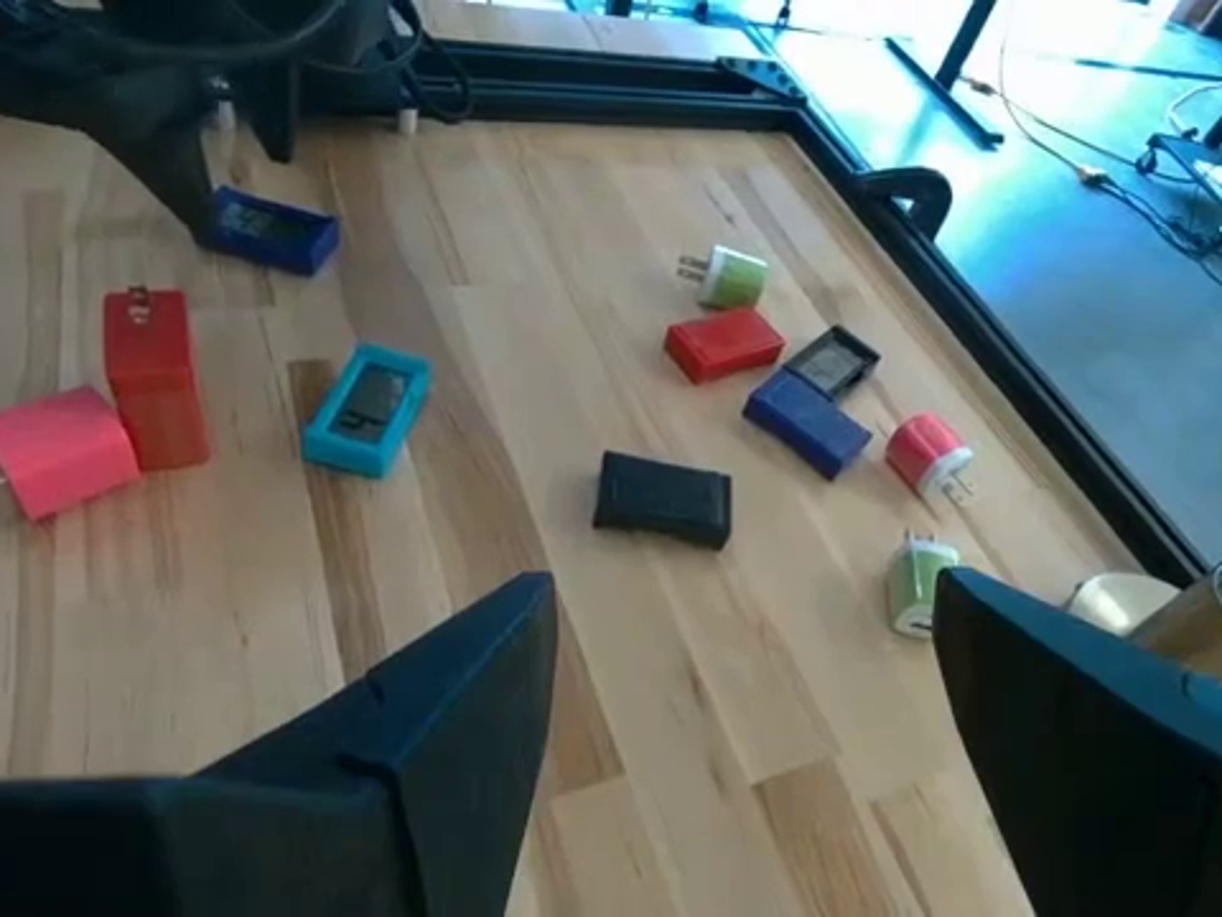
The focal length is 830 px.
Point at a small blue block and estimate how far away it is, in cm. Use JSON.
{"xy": [795, 411], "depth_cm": 43.6}
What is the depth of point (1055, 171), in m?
3.045
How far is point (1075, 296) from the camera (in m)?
2.465
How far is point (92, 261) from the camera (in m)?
0.393
